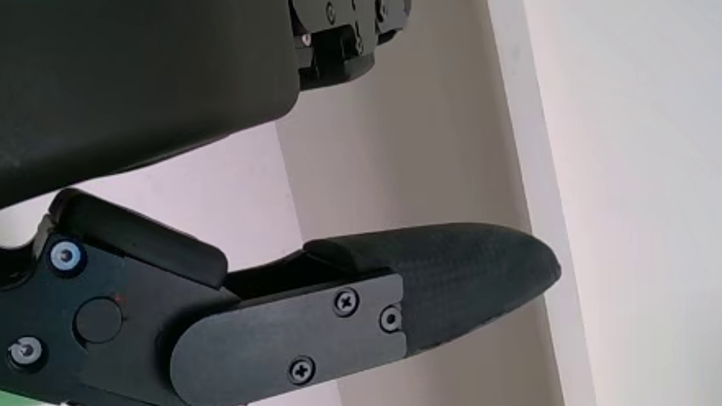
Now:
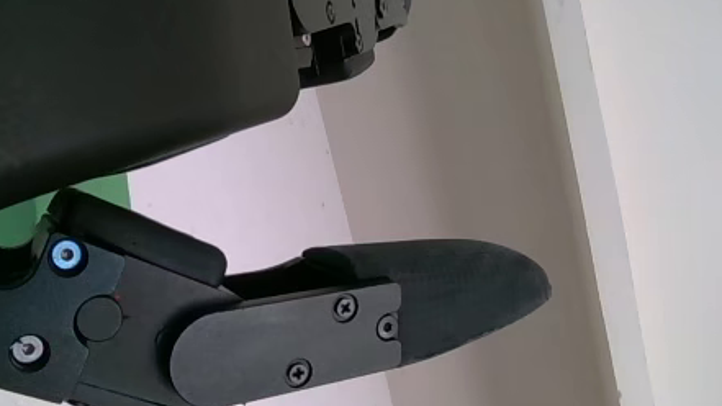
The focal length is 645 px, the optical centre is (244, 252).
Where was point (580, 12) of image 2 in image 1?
[533, 64]
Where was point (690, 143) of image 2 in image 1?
[636, 192]
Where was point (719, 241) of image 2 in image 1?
[663, 286]
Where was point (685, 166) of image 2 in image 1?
[631, 214]
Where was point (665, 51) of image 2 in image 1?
[613, 104]
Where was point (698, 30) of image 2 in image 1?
[643, 85]
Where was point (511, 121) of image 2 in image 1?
[467, 167]
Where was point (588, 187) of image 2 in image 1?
[541, 233]
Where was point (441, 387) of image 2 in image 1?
out of view
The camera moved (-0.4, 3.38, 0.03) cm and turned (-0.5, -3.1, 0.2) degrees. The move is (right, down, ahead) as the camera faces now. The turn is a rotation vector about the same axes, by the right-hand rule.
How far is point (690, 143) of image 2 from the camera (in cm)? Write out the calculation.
Match in image 1: (636, 192)
Lens distortion: small
Without the rotation = (636, 192) rotated by (0.5, 3.1, -0.2) degrees = (686, 183)
Shift in y = 183 - 143 = 40 px
Pixels from centre = 183 - 252 = -69 px
Depth = (focal length * move down - pixels from centre * move ahead) / shift = (645 * 3.38 - (-69) * 0.03) / 40 = (2180.1 - (-2.07)) / 40 = 2182.17 / 40 = 54.6 cm
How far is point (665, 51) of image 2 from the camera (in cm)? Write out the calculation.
Match in image 1: (613, 104)
Lens distortion: small
Without the rotation = (613, 104) rotated by (0.5, 3.1, -0.2) degrees = (661, 92)
Shift in y = 92 - 51 = 41 px
Pixels from centre = 92 - 252 = -160 px
Depth = (focal length * move down - pixels from centre * move ahead) / shift = (645 * 3.38 - (-160) * 0.03) / 41 = (2180.1 - (-4.8)) / 41 = 2184.9 / 41 = 53.3 cm
